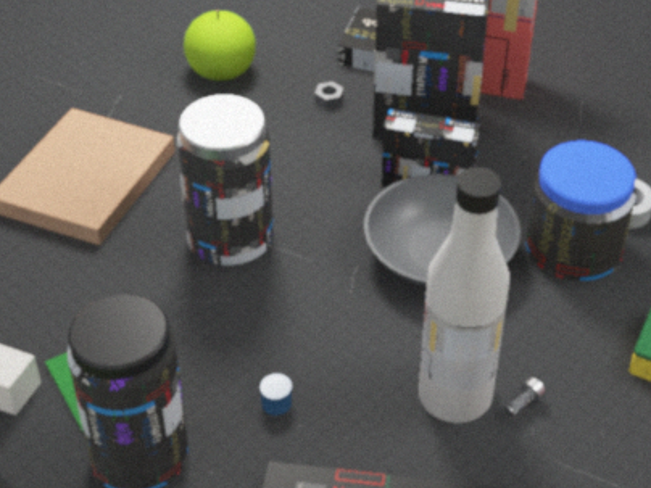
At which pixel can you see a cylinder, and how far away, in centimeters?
(276,395), 96.1 centimeters

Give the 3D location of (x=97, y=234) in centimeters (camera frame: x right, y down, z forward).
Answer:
(-20.0, -0.9, 109.7)

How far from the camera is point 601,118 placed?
1233mm

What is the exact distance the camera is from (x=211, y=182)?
3.322ft

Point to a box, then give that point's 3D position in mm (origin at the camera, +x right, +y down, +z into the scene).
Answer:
(429, 45), at (96, -184, 1116)

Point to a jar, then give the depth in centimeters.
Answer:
(226, 179), 100.9 centimeters

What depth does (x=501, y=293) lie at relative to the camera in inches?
34.45

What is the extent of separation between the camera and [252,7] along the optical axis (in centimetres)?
137.2

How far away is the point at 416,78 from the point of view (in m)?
1.146

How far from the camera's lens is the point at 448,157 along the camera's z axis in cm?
111.2

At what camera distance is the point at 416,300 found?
1058 mm

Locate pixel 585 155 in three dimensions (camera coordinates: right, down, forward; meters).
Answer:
(0.227, -0.077, 1.045)

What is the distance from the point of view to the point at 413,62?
113.3 cm
